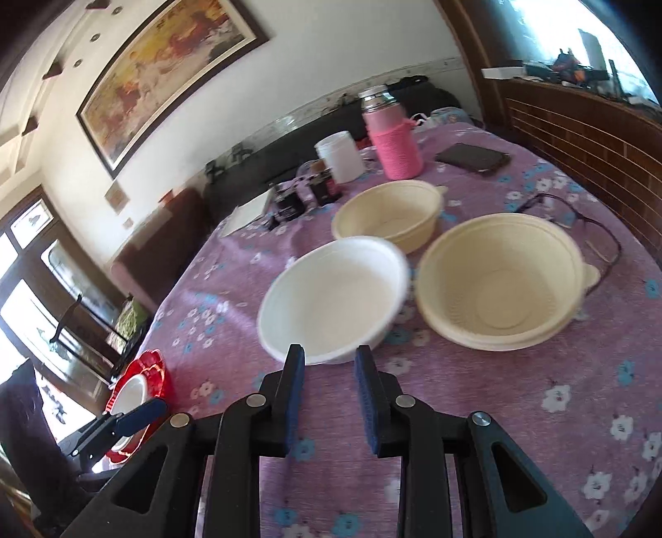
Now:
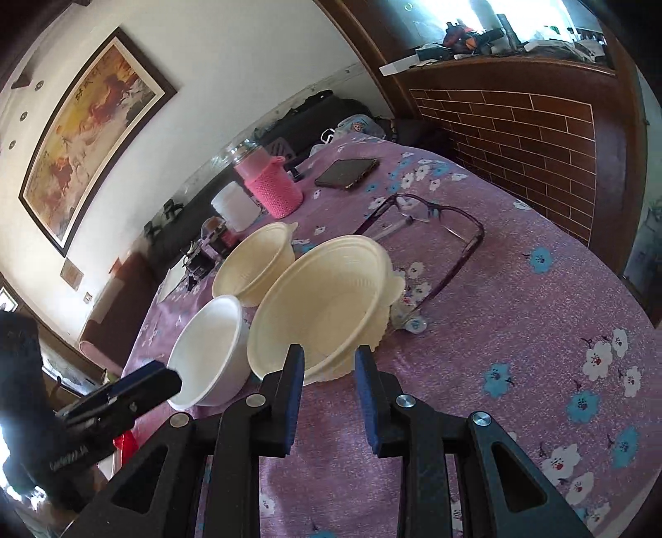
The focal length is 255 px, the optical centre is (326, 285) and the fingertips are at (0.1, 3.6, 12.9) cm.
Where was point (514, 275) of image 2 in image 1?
[634, 294]
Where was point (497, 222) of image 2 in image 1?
[626, 248]
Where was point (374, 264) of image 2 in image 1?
[558, 248]
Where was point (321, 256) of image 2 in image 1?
[493, 226]
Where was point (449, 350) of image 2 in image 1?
[596, 341]
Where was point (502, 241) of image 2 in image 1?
[628, 265]
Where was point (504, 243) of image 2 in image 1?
[630, 267]
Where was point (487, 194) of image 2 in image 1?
[614, 222]
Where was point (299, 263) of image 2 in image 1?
[469, 225]
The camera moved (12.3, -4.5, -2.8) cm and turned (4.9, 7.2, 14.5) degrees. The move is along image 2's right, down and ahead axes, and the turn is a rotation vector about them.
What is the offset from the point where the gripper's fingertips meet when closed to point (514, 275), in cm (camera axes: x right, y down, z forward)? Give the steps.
Match in image 1: (634, 294)
Lens distortion: too large to triangulate
Estimated depth ≈ 16.2 cm
Right of the camera ≈ 14.9 cm
Down from the camera ≈ -0.8 cm
From the fingertips = (right, down, depth) - fingertips = (14.9, -0.8, 16.2) - (0.1, 3.6, 12.9) = (14.8, -4.4, 3.3) cm
Is that point where the fingertips would close? no
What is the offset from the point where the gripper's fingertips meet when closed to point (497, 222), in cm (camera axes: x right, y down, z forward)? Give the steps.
Match in image 1: (626, 248)
Lens distortion: too large to triangulate
Estimated depth ≈ 18.9 cm
Right of the camera ≈ 15.7 cm
Down from the camera ≈ -5.8 cm
From the fingertips = (right, down, depth) - fingertips = (15.7, -5.8, 18.9) - (0.1, 3.6, 12.9) = (15.6, -9.4, 6.0) cm
Is that point where the fingertips would close? no
